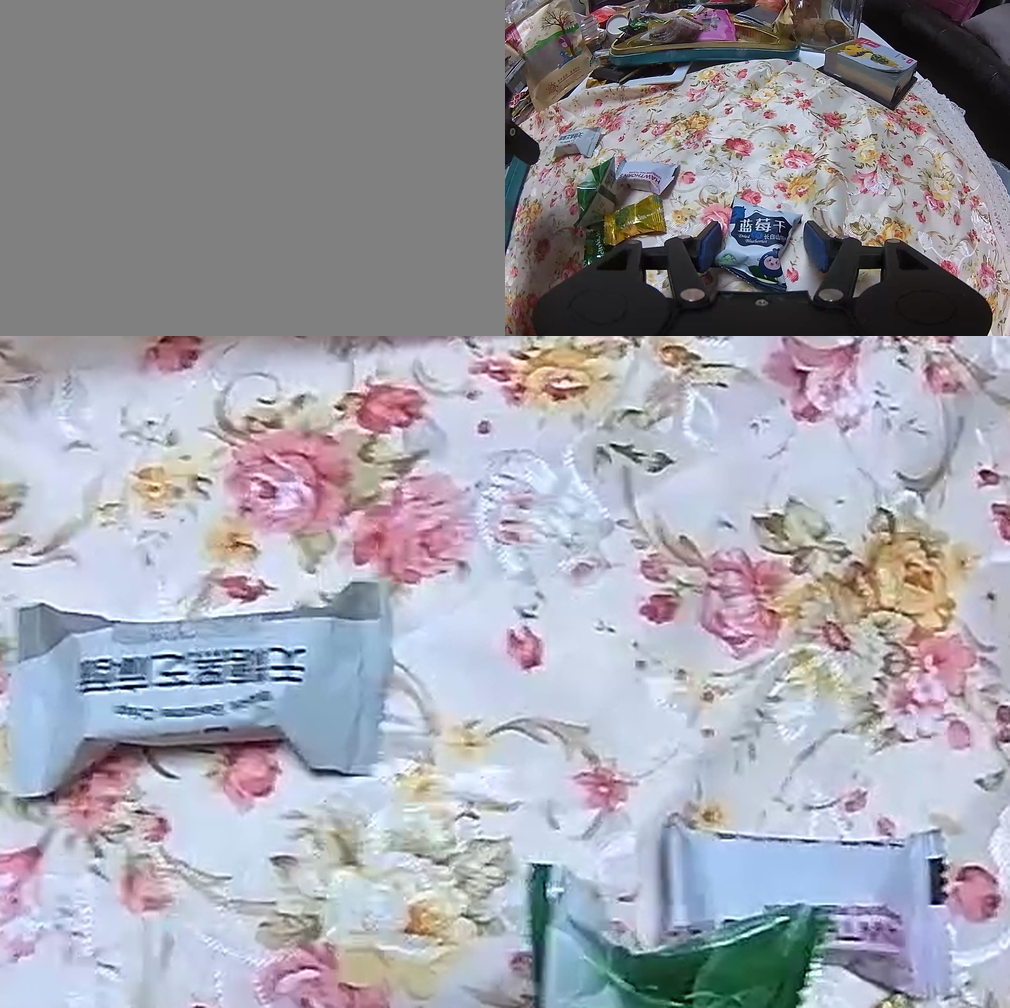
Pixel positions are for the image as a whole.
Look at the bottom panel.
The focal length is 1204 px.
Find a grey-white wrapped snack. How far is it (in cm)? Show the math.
Location: (201, 704)
Opposite edges: (5, 703), (391, 675)
Span in pixels = √((391 − 5)² + (703 − 675)²) = 387 px
Real span ≈ 7.9 cm
Depth = focal length × real span / span in pixels = 1204 × 7.9 / 387 = 24.6 cm
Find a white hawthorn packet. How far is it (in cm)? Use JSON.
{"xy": [782, 875], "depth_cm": 22.6}
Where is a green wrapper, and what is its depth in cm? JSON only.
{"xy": [676, 994], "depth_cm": 20.6}
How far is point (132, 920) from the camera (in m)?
0.238
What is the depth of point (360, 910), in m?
0.237
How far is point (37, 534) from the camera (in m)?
0.259
